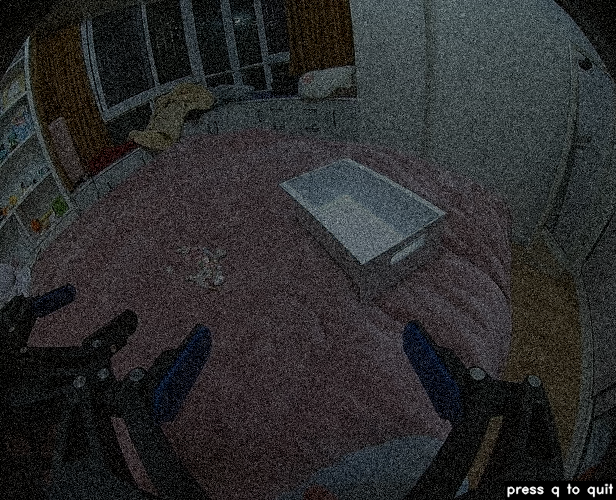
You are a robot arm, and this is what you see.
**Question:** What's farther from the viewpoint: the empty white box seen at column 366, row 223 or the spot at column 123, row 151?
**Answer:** spot at column 123, row 151

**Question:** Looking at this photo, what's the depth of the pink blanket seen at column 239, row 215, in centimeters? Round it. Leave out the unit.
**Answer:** 57

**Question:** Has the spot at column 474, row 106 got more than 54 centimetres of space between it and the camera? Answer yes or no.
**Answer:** Yes.

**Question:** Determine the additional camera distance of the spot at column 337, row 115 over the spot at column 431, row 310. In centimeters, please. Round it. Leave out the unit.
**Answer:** 122

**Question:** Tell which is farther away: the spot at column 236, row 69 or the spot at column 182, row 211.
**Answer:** spot at column 236, row 69

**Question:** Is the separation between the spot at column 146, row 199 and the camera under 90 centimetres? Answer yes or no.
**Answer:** Yes.

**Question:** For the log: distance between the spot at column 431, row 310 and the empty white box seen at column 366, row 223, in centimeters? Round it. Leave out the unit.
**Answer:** 25

